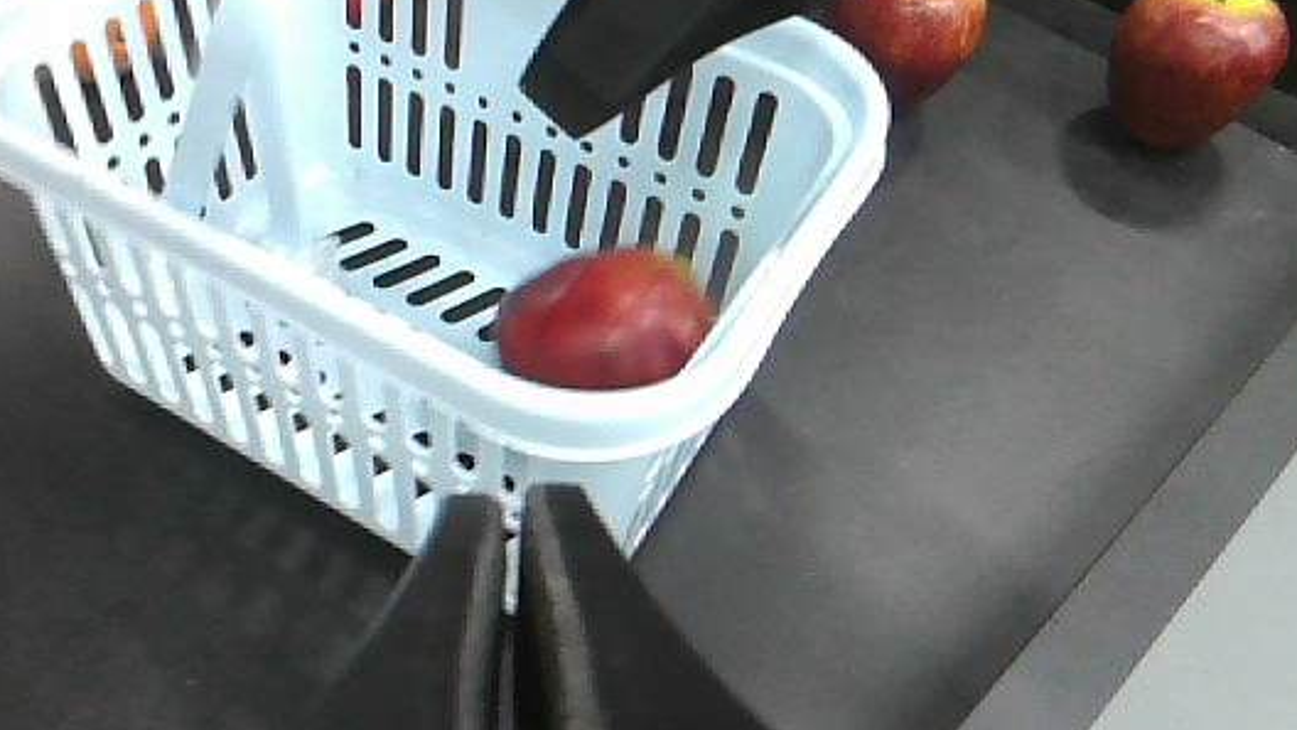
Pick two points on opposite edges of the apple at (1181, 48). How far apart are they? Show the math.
True size ≈ 7.2 cm
Edges: (1134, 0), (1243, 110)
Size in the image = √((1243 - 1134)² + (110 - 0)²) = 155 px
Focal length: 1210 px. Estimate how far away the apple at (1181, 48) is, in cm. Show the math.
Depth = focal length × true size / size in the image = 1210 × 7.2 / 155 = 56.2 cm
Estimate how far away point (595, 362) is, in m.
0.423
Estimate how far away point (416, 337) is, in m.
0.306
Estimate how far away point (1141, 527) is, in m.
0.371
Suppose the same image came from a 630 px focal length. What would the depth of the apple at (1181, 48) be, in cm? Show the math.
Depth = focal length × true size / size in the image = 630 × 7.2 / 155 = 29.3 cm
